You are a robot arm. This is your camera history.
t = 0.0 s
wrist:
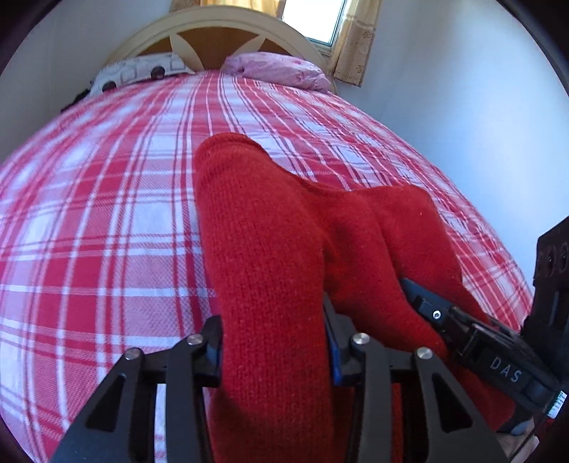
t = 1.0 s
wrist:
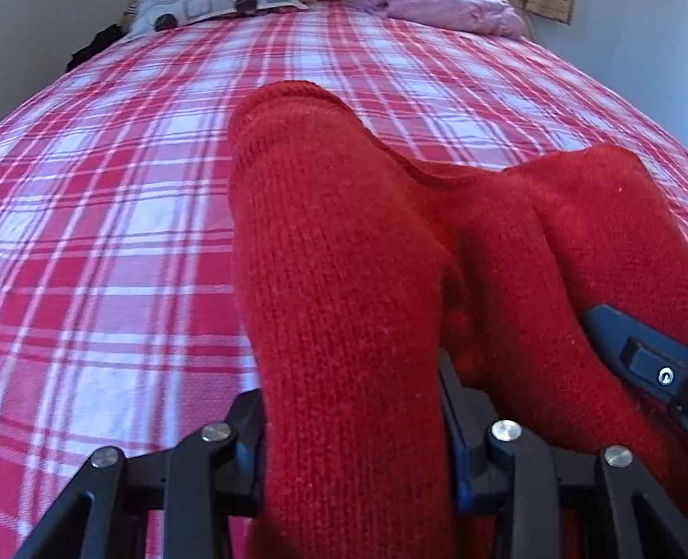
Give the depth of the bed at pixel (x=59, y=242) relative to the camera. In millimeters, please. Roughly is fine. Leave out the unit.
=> 243
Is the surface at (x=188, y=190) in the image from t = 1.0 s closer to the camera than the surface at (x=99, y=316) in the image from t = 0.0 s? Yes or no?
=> No
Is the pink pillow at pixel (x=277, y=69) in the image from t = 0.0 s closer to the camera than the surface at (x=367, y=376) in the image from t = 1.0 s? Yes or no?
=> No
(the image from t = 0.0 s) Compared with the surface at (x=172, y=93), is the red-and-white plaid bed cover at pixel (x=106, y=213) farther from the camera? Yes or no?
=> No
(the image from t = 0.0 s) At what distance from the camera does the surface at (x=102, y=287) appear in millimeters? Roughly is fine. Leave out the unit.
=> 121
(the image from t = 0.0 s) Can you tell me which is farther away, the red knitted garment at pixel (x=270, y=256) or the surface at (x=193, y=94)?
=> surface at (x=193, y=94)
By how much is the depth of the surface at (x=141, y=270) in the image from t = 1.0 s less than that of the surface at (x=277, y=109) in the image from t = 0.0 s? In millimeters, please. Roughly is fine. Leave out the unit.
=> 261
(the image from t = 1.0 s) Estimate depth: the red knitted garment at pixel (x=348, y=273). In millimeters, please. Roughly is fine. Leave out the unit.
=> 98
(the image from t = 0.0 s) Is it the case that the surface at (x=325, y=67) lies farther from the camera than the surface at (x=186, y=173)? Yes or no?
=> Yes
